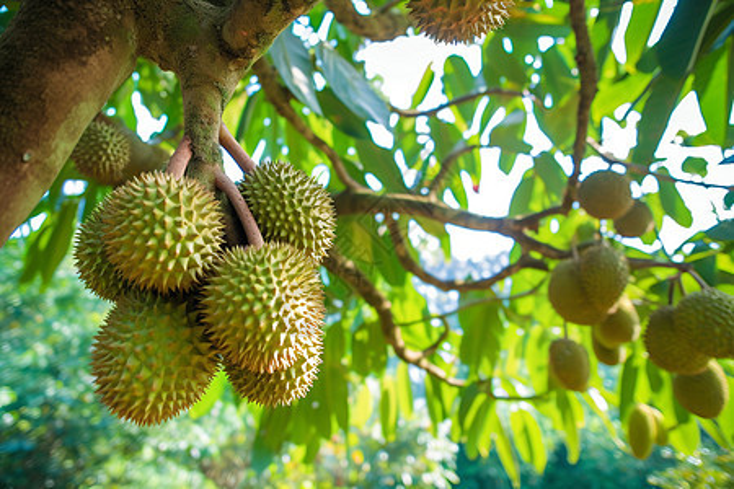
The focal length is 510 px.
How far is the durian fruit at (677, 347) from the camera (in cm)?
156.7
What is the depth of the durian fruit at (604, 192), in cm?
158.8
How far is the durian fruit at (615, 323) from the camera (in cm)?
177.1
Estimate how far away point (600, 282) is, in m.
1.62
